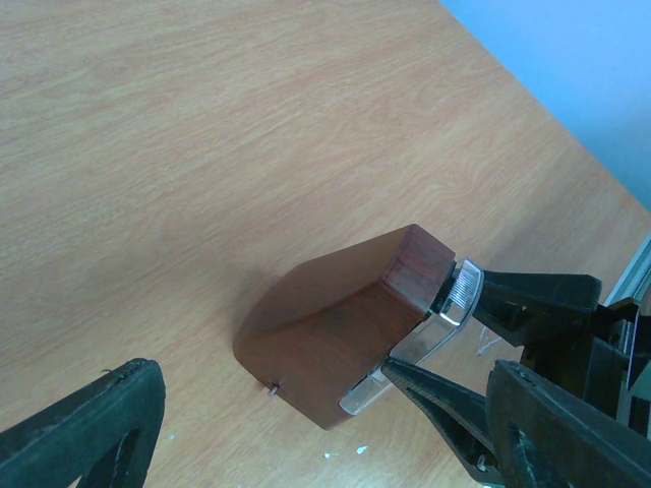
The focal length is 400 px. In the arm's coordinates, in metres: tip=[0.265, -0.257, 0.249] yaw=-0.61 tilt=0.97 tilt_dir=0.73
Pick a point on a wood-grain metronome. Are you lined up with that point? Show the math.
Wood-grain metronome: pixel (321, 329)
Going straight down, the gripper lands at: (228, 424)
Offset right in the picture ≈ 0.031 m
Offset up in the picture ≈ 0.041 m
Picture right, in the arm's axes = (cos(yaw), sin(yaw)) = (cos(-0.61), sin(-0.61)) = (0.820, -0.573)
Picture up, in the arm's axes = (-sin(yaw), cos(yaw)) = (0.573, 0.820)
Move = offset right · picture right + offset up · picture up = 0.031 · (0.820, -0.573) + 0.041 · (0.573, 0.820) = (0.049, 0.016) m
Goal = tip + move = (0.265, -0.257) + (0.049, 0.016) = (0.314, -0.241) m
Distance to move = √(0.049² + 0.016²) = 0.052 m
Lined up (within 0.02 m)? 0.052 ≥ 0.02, so no
